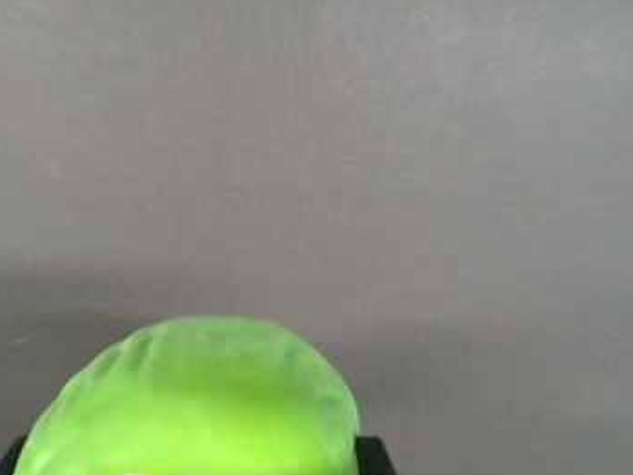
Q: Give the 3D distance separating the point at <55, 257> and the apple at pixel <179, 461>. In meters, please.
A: 0.148 m.
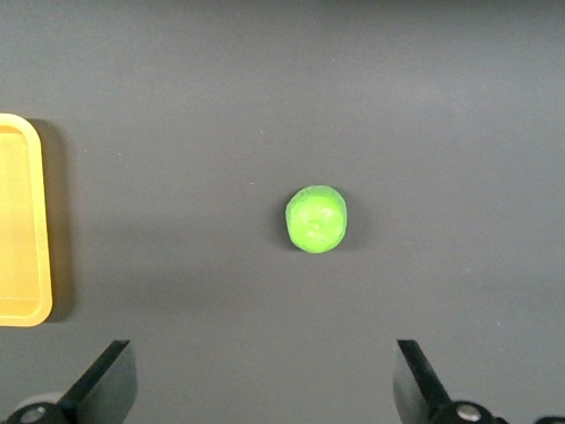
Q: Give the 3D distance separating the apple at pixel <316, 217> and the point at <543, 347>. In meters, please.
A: 0.368 m.
